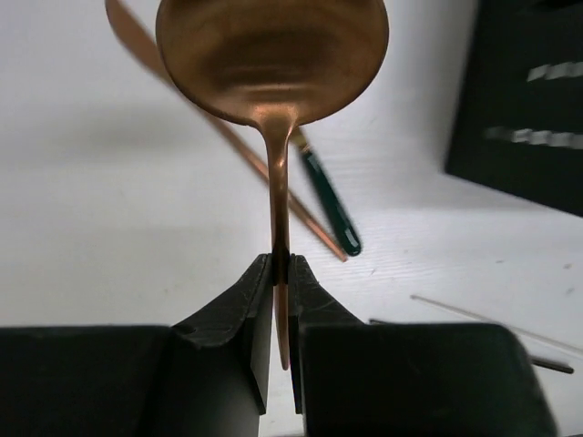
[request] Depth reading at pixel (484, 289)? (in millimeters)
[reply] 294
[request] What is the distance between the camera and pixel (504, 238)? (in millimeters)
[reply] 281
[request] does the camera sit more than 480 millimetres from pixel (557, 363)
Answer yes or no.
[reply] No.
[request] Kindly provide the distance between pixel (557, 363) and pixel (23, 124). (in millimeters)
[reply] 469
[request] Along the viewing direction, how far away is pixel (257, 80)? (in millimeters)
[reply] 121
[request] What depth does the camera see pixel (158, 155) at? (in millimeters)
[reply] 214
